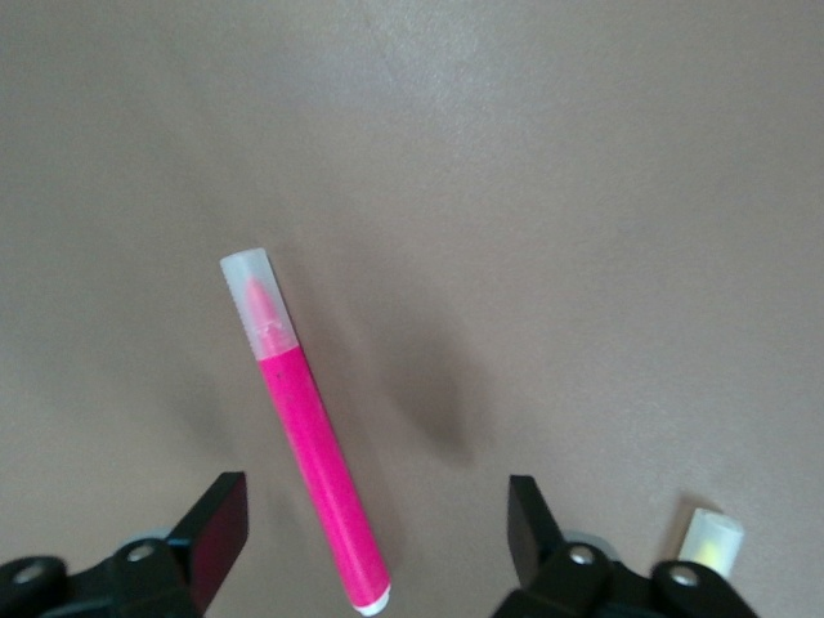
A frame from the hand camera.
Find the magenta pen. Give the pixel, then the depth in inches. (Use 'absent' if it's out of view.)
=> (307, 431), 7 inches
